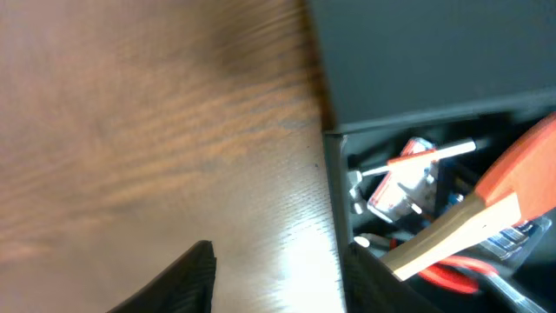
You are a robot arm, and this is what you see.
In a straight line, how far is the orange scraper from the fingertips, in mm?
178
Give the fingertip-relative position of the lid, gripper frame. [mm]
right 83, then up 52, then forward 92
